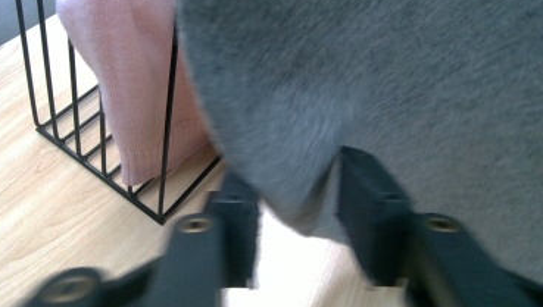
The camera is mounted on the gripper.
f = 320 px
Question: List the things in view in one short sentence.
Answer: A grey piece of fabric, a pink knitted item, a black wire basket or rack, dark gripper fingers and a light wood surface are in view.

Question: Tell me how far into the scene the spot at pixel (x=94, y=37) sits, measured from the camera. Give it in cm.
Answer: 13.8 cm

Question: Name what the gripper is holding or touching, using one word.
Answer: Fabric

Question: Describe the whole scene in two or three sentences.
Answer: A dark gripper is at a blurry grey piece of fabric that fills much of the view. To the left, a pink knitted item hangs over the side of a black wire basket or rack. Everything is above or on a light wood-grain surface.

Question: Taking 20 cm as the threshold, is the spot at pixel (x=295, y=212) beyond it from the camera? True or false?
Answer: false

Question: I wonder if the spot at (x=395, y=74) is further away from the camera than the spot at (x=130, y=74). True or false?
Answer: false

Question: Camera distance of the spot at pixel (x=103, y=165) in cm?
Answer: 25.3 cm

